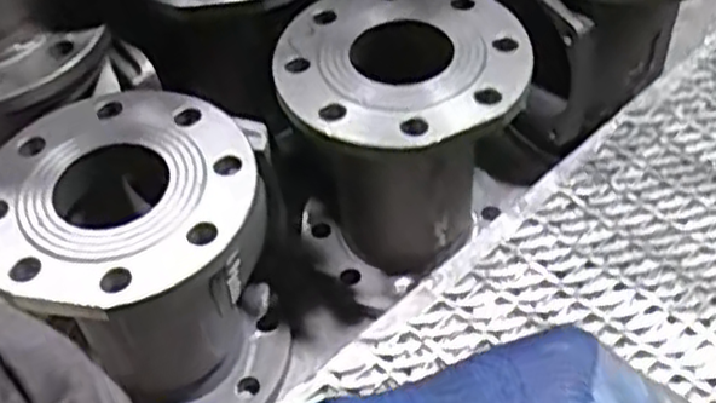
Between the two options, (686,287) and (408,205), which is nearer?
(686,287)

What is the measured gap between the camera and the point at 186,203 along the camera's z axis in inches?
23.19

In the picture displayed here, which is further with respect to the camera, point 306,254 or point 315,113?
point 306,254

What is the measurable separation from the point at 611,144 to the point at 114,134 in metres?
0.354

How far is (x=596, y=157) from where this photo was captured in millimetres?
605

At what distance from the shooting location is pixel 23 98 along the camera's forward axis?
64.7cm

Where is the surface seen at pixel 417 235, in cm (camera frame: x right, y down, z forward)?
(5.1, 2.9, 74.9)

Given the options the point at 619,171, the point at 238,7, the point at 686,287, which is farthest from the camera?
the point at 238,7

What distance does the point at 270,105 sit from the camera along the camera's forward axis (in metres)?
0.852

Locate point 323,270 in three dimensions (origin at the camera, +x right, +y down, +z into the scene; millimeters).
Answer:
(-31, 61, 783)

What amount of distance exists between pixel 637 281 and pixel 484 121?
6.00 inches

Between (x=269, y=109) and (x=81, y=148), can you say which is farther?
(x=269, y=109)

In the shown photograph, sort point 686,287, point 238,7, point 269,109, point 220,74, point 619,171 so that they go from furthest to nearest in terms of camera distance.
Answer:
point 269,109
point 220,74
point 238,7
point 619,171
point 686,287

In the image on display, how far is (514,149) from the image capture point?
2.809 ft

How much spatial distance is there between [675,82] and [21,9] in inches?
18.92

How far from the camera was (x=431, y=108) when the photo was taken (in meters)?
0.620

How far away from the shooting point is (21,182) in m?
0.608

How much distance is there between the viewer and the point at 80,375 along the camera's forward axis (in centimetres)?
19.2

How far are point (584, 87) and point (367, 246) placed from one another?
9.19 inches

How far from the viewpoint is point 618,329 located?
0.534 meters

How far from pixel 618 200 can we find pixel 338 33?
0.800ft

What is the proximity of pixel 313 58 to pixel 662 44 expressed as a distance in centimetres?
32.4

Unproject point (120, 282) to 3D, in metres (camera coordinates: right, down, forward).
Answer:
(-0.150, 0.051, 0.556)
